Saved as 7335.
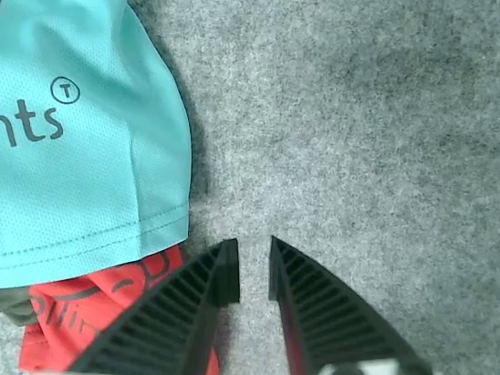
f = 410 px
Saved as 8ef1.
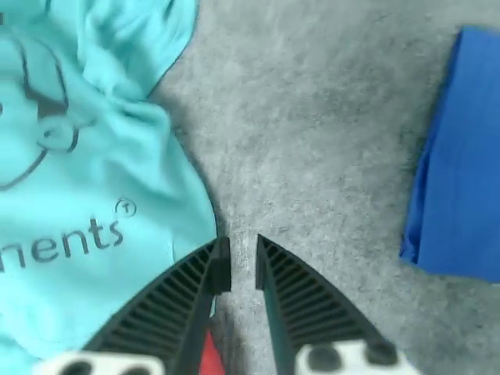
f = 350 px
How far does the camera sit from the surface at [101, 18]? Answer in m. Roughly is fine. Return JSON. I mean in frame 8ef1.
{"value_m": 0.24}
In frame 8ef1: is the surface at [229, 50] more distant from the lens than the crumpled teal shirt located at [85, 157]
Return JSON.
{"value": true}
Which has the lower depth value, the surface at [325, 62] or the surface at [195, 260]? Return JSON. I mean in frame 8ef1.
{"value": "surface at [195, 260]"}
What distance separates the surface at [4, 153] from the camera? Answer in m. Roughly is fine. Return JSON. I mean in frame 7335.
{"value_m": 0.17}
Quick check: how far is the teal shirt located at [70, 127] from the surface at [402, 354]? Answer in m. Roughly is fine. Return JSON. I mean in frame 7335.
{"value_m": 0.16}
